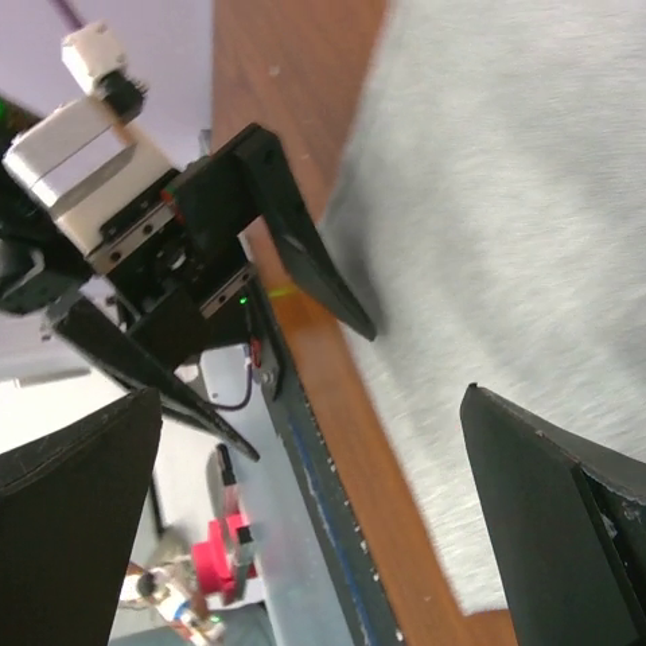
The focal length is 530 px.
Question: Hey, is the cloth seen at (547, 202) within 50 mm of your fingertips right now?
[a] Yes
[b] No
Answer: b

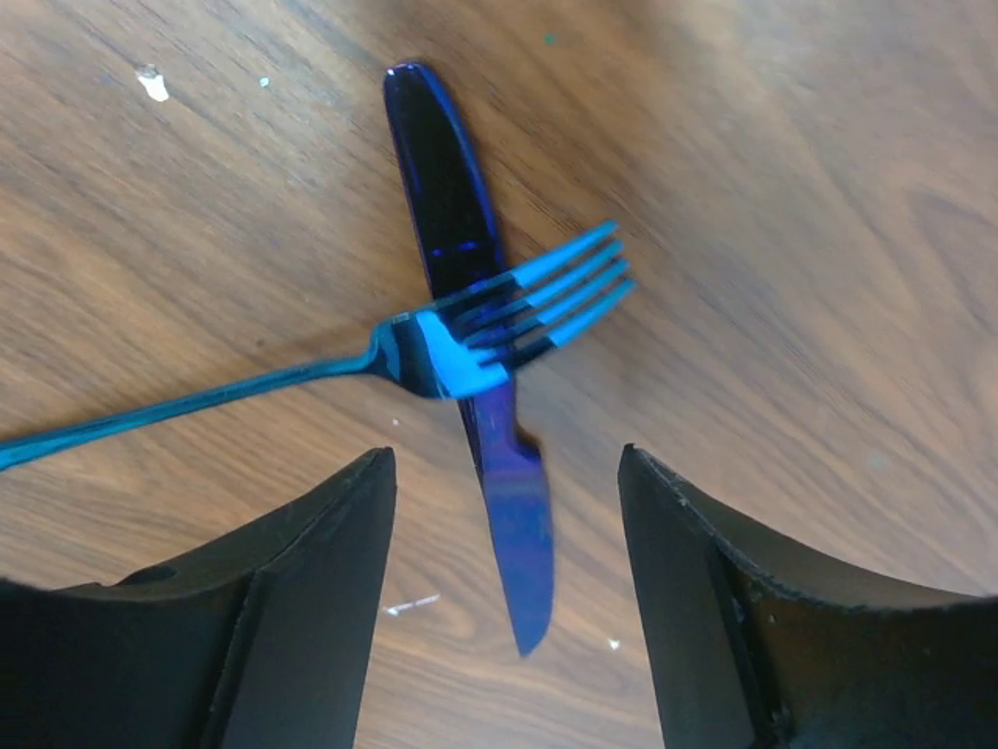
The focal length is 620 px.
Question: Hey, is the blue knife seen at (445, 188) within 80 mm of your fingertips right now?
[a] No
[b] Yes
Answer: b

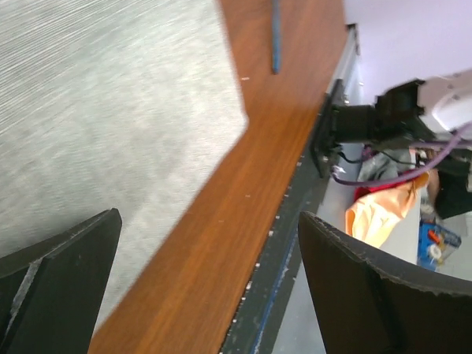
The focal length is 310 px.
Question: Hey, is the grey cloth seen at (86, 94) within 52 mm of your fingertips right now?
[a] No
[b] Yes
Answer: a

